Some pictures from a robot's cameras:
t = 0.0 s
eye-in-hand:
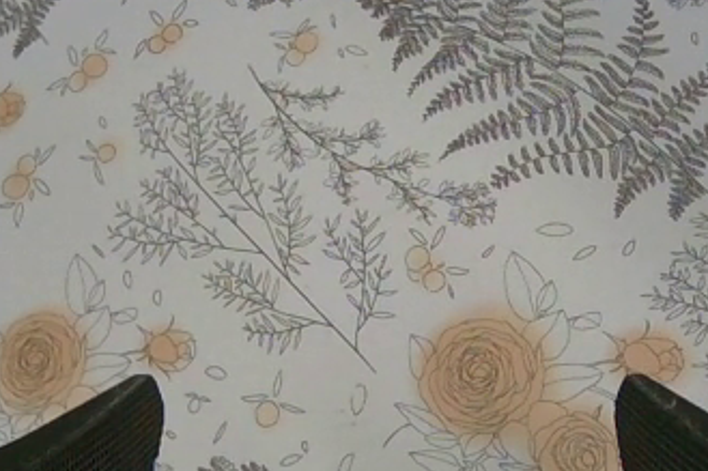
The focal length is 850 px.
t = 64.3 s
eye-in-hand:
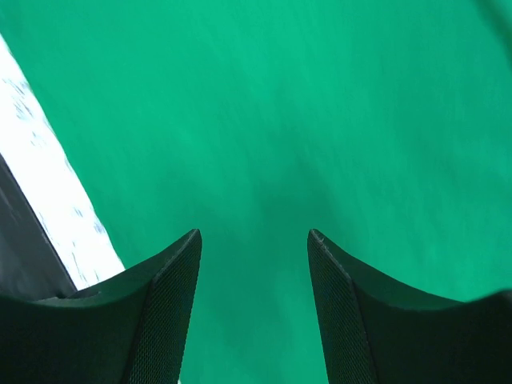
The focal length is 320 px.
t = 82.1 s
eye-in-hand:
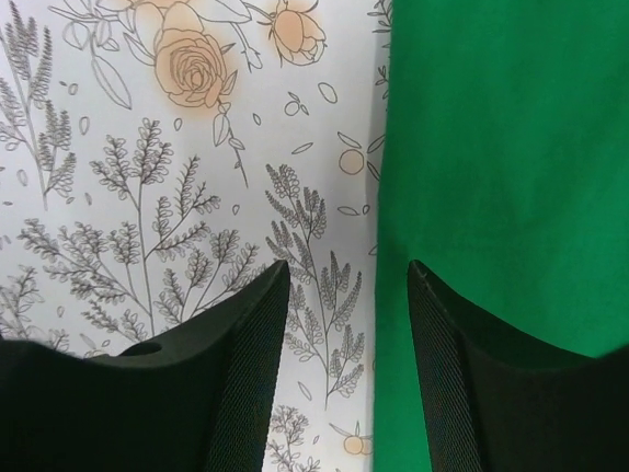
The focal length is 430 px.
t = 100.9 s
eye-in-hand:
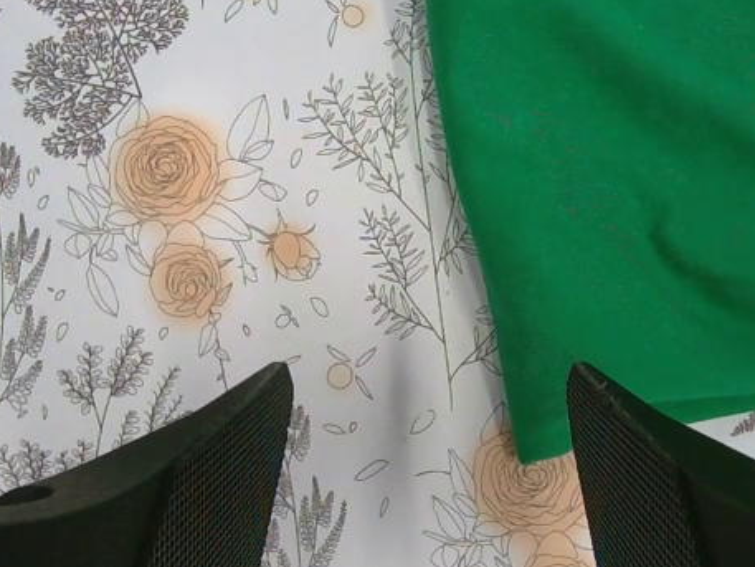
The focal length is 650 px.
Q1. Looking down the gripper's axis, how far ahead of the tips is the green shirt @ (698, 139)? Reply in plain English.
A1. The along-axis distance from the fingertips to the green shirt @ (698, 139) works out to 102 mm.

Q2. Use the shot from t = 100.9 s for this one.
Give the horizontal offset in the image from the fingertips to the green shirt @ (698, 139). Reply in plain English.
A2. The arm's lateral step to align the jaws with the green shirt @ (698, 139) is 91 mm to the right.

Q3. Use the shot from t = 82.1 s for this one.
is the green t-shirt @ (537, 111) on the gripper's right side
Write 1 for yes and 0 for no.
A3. 1

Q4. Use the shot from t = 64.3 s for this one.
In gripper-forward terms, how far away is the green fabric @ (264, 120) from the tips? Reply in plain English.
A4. Only counting the approach direction, the green fabric @ (264, 120) is forward of the fingertip plane by 93 mm.

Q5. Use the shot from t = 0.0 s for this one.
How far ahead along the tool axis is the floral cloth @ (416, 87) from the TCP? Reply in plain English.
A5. The gripper's remaining advance to be level with the floral cloth @ (416, 87) is 186 mm.

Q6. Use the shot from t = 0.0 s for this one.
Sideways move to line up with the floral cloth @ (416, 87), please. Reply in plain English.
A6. Compared with the fingertips, the floral cloth @ (416, 87) sits off to the side by 9 mm to the right.

